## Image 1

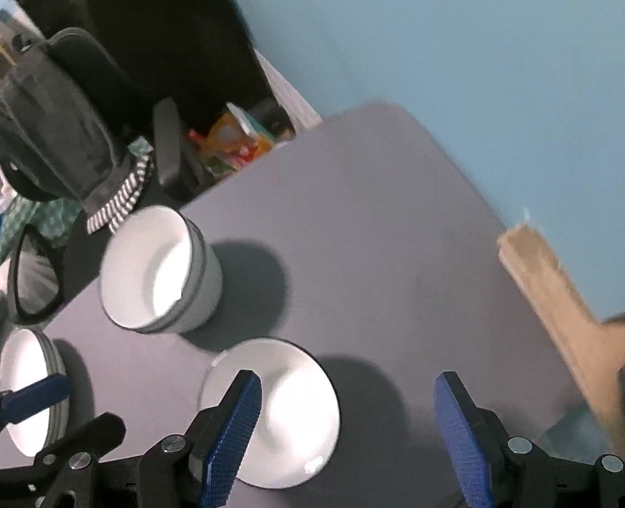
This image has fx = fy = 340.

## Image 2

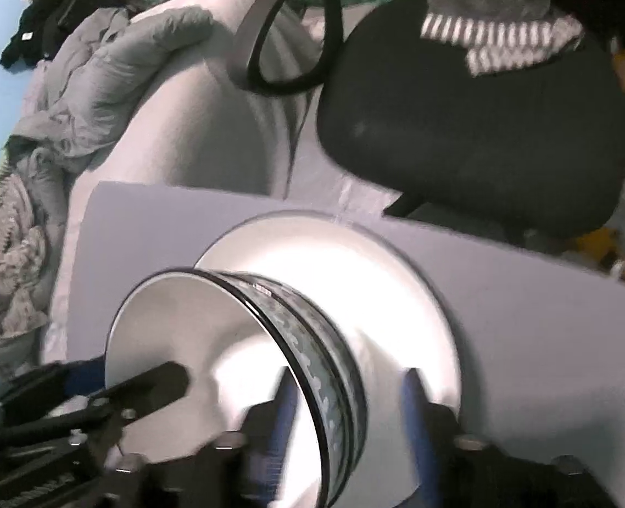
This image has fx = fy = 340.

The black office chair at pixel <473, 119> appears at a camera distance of 15.6 inches.
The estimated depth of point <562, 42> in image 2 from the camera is 12.6 inches.
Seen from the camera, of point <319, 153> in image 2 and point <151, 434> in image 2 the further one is point <319, 153> in image 2.
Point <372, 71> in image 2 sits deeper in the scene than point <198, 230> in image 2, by 7.6 inches.
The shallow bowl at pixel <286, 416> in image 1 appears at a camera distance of 10.0 inches.
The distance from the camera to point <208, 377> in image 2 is 6.1 inches.
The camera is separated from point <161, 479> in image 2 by 2.7 inches.
